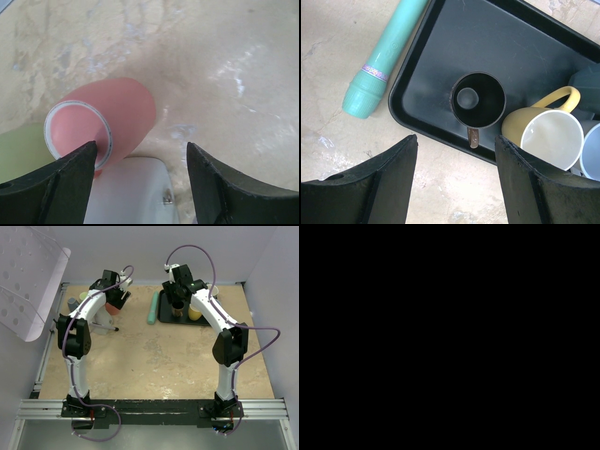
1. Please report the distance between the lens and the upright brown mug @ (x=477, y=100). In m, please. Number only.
0.320
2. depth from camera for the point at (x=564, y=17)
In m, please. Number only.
0.325
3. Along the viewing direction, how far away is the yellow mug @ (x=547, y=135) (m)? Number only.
0.297
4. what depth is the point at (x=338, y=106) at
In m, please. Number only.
0.309
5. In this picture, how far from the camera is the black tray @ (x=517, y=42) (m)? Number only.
0.322
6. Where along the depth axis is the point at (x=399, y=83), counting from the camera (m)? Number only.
0.292
